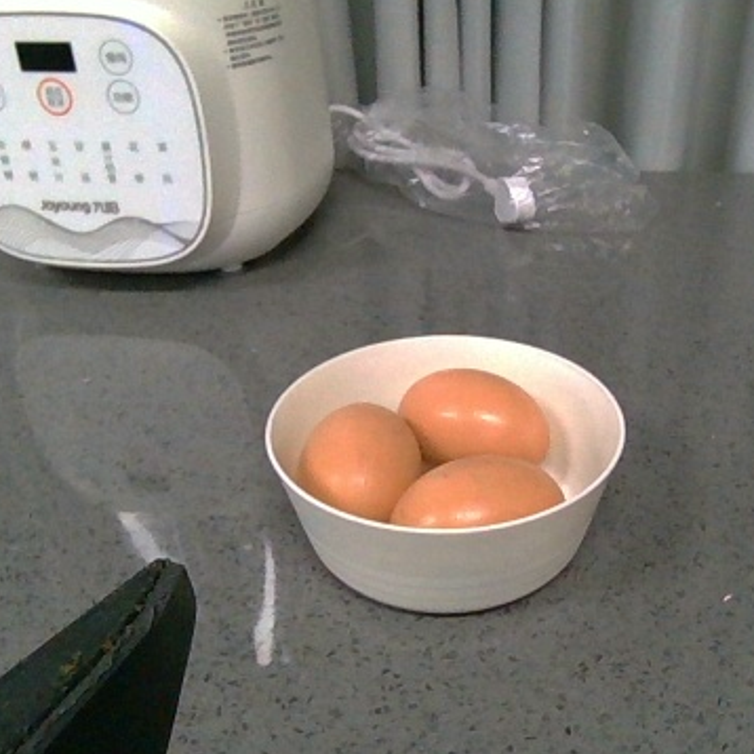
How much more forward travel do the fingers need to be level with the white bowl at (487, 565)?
10.9 cm

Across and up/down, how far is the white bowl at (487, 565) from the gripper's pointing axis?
right 0.2 cm, down 9.3 cm

